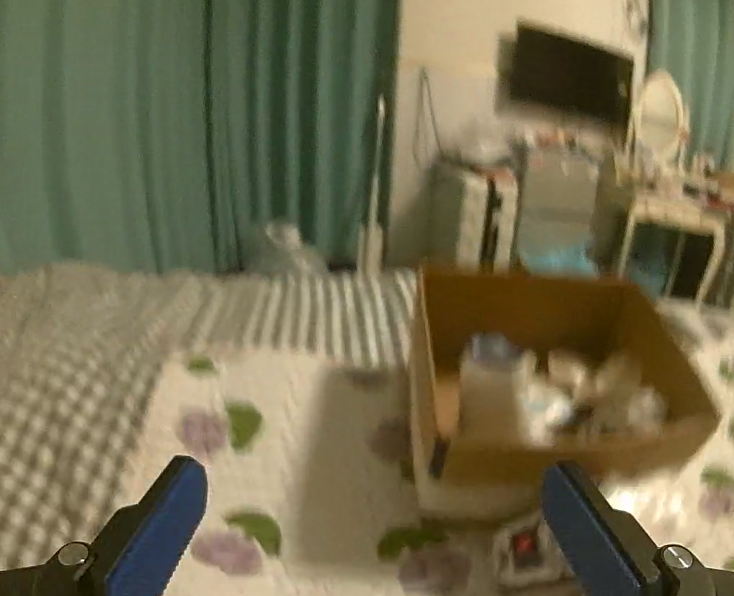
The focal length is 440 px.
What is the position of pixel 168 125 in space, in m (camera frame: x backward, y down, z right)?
(-1.468, -0.666, -0.741)

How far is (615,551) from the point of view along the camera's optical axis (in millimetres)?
67

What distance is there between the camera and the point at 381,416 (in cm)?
35.5

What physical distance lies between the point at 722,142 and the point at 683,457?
2.87 m

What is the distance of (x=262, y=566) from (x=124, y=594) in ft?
0.69

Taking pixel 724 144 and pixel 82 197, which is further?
pixel 724 144

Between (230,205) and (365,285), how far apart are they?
1.73 m

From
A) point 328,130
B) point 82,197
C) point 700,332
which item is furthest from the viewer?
point 328,130

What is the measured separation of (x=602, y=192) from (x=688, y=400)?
2139mm

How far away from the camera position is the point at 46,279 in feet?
1.74

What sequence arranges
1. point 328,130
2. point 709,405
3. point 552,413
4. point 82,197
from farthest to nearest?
point 328,130, point 82,197, point 552,413, point 709,405

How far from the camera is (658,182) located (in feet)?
6.18

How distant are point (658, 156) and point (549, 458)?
2.55 metres

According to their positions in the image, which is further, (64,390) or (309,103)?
(309,103)

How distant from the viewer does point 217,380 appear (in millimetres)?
349

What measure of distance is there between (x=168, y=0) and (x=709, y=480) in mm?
1905

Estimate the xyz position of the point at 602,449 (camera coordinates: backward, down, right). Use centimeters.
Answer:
(-20.9, 8.1, 13.0)

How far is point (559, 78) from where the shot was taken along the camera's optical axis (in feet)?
6.17

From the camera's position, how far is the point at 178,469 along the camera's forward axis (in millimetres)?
93

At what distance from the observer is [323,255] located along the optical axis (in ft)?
7.46

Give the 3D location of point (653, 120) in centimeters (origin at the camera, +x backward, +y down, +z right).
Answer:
(-195.7, -103.0, 157.3)

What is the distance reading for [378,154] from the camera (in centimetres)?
208.6

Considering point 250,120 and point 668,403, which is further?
point 250,120
